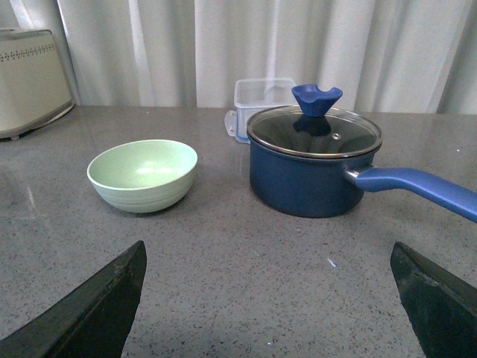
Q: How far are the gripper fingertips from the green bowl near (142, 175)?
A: 366 mm
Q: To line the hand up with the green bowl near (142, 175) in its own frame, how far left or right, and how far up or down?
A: left 149 mm and down 138 mm
